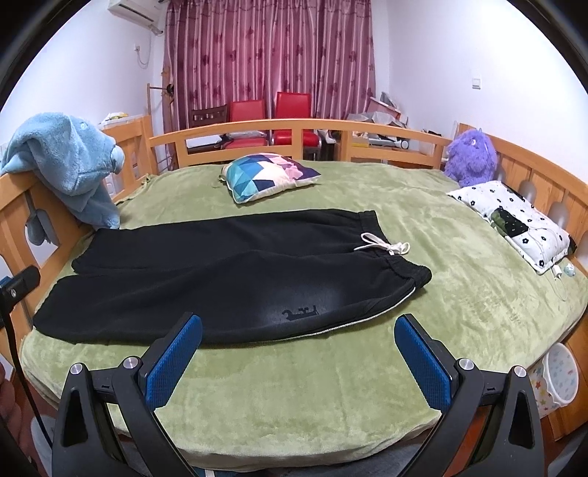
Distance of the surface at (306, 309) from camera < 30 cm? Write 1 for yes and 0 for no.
0
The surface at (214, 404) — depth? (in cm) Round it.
25 cm
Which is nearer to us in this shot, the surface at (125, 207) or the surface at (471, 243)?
the surface at (471, 243)
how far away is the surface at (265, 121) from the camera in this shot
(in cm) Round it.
103 cm
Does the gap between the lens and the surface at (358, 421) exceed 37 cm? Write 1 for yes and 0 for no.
0
